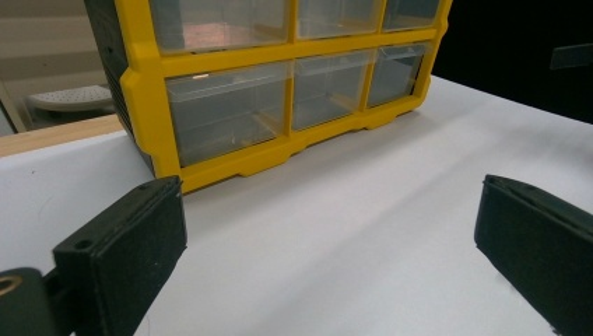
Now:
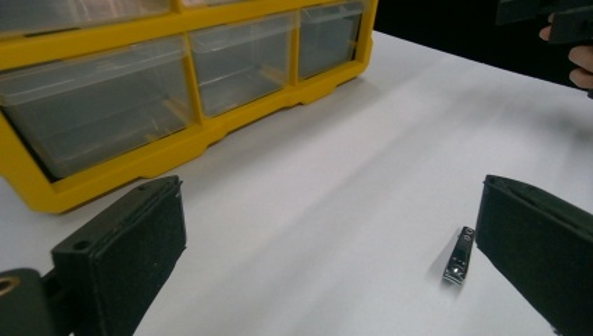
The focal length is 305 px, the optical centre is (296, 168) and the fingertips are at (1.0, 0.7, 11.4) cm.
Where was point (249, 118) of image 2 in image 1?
[325, 135]
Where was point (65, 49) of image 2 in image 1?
[214, 64]
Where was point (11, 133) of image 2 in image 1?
[170, 123]
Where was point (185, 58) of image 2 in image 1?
[288, 79]
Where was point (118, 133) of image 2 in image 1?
[220, 137]
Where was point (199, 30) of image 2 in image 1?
[303, 58]
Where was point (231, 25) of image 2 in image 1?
[326, 56]
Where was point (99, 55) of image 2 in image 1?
[234, 71]
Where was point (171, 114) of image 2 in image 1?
[260, 126]
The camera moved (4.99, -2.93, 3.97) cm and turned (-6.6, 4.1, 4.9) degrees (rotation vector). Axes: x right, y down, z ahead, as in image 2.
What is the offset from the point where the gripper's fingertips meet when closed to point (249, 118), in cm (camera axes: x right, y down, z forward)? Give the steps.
In image 1: (325, 135)
Lens distortion: small
Without the rotation = (325, 135) rotated by (6.6, -4.1, -4.9) degrees = (299, 98)
Parallax in x = 299 − 249 = 50 px
Pixels from centre = 299 − 296 = 3 px
Depth = (focal length × move right − pixels from centre × move ahead) ÷ parallax = (305 × 4.99 − 3 × 3.97) ÷ 50 = (1521.95 − 11.91) ÷ 50 = 1510.04 ÷ 50 = 30.2 cm
Right of the camera = (x − centre x) × depth ÷ focal length = (249 − 296) × 30.2 ÷ 305 = -4.7 cm
Down from the camera = (y − centre y) × depth ÷ focal length = (118 − 168) × 30.2 ÷ 305 = -5.0 cm
Offset = (right, down, depth) − fingertips = (-4.7, -5.0, 30.2) − (1.0, 0.7, 11.4) = (-5.7, -5.7, 18.8) cm
Between the fingers? no
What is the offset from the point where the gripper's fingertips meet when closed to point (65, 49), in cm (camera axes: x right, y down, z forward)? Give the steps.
In image 1: (214, 64)
Lens distortion: small
Without the rotation = (214, 64) rotated by (6.6, -4.1, -4.9) degrees = (175, 29)
Parallax in x = 175 − 65 = 110 px
Pixels from centre = 175 − 296 = -121 px
Depth = (focal length × move right − pixels from centre × move ahead) ÷ parallax = (305 × 4.99 − (-121) × 3.97) ÷ 110 = (1521.95 − (-480.37)) ÷ 110 = 2002.32 ÷ 110 = 18.2 cm
Right of the camera ≈ -14.0 cm
Down from the camera ≈ -7.2 cm
Offset = (right, down, depth) − fingertips = (-14.0, -7.2, 18.2) − (1.0, 0.7, 11.4) = (-15.0, -7.9, 6.8) cm
Between the fingers? no
